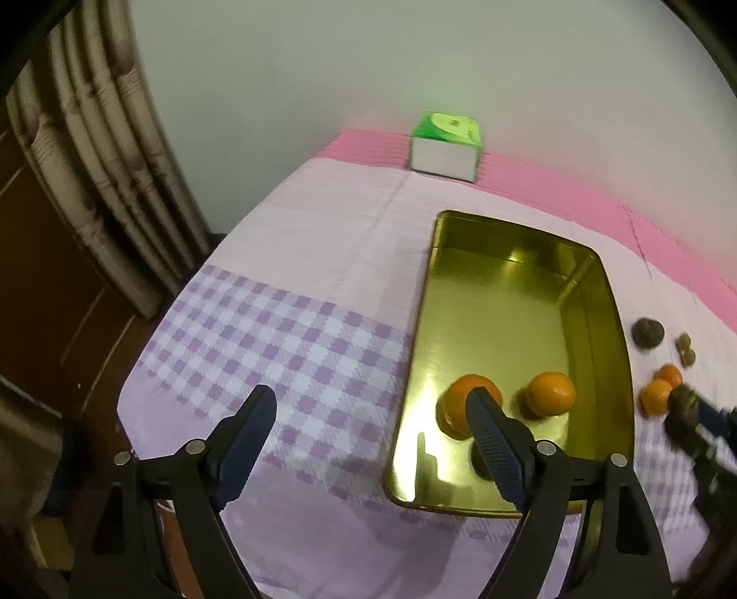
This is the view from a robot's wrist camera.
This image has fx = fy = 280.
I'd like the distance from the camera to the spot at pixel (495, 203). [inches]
12.9 inches

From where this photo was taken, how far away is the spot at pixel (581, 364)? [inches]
7.9 inches

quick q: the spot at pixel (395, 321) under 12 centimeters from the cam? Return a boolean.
false

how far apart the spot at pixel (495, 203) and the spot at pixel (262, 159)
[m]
0.577 meters

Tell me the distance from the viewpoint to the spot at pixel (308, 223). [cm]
30.8 centimeters

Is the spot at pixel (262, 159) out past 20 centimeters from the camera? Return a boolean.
true

